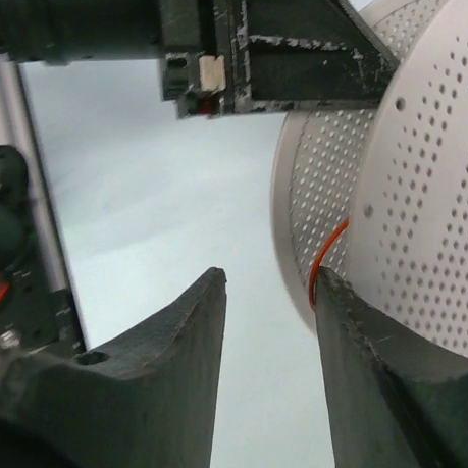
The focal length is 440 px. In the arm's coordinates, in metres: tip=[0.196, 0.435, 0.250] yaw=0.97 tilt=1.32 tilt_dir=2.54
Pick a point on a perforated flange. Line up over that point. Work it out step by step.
Perforated flange: pixel (323, 137)
Going straight down, the gripper lands at: (272, 364)
Gap right in the picture ≈ 0.021 m
Gap up in the picture ≈ 0.061 m
Picture right, in the arm's axes = (cos(yaw), sin(yaw)) = (cos(0.97), sin(0.97)) = (0.565, 0.825)
Picture up, in the arm's axes = (-sin(yaw), cos(yaw)) = (-0.825, 0.565)
Move = gap right × picture right + gap up × picture up = 0.021 × (0.565, 0.825) + 0.061 × (-0.825, 0.565) = (-0.038, 0.052) m
New position = tip + move = (0.196, 0.435) + (-0.038, 0.052) = (0.158, 0.487) m
Length of the move = √((-0.038)² + 0.052²) = 0.064 m
Lined up before moving (within 0.02 m)? 0.064 ≥ 0.02, so no
